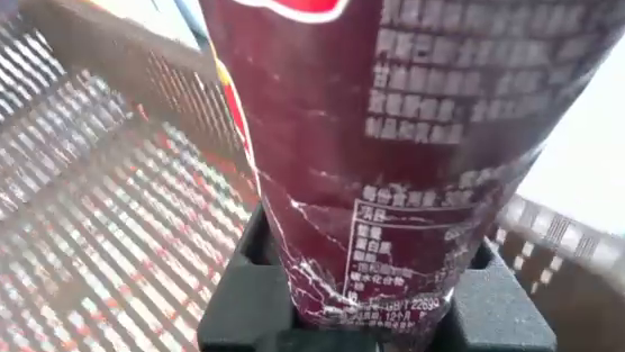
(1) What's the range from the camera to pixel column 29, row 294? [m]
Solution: approx. 0.276 m
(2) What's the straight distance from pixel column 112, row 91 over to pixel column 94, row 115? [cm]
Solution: approx. 3.2 cm
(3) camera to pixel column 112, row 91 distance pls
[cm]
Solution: approx. 38.7 cm
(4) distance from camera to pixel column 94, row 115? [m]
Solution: approx. 0.374 m
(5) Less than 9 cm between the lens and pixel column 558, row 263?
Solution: no
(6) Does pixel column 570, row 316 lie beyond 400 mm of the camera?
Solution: no
